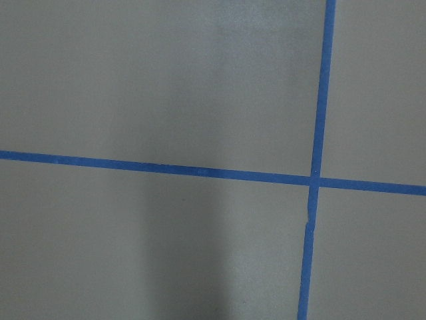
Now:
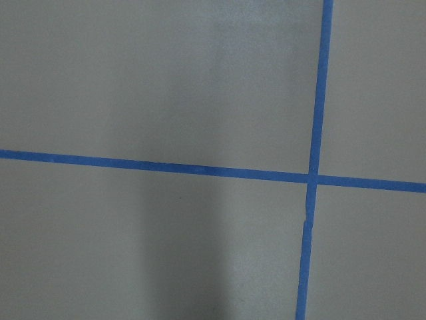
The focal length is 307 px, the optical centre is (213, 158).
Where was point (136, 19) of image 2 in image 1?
[141, 23]
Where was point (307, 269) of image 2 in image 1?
[309, 270]
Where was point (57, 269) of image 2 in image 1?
[61, 269]
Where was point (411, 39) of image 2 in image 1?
[412, 43]
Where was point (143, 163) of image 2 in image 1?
[147, 164]
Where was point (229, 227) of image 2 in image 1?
[232, 229]
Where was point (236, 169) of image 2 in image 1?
[239, 171]
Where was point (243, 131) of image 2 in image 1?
[246, 134]
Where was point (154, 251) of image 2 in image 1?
[157, 251]
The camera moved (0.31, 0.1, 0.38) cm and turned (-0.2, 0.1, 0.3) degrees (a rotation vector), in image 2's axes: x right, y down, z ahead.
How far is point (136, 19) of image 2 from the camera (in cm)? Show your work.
In image 1: (141, 23)
Lens distortion: small
Corrected for the turn = (141, 23) rotated by (0.2, -0.1, -0.3) degrees = (140, 22)
Disparity in x = 140 - 136 = 4 px, too small to triangulate
Estimated depth ≈ 33.8 cm
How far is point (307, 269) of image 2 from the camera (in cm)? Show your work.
In image 1: (309, 270)
Lens distortion: small
Corrected for the turn = (309, 270) rotated by (0.2, -0.1, -0.3) degrees = (309, 268)
Disparity in x = 309 - 307 = 2 px, too small to triangulate
Estimated depth ≈ 33.5 cm
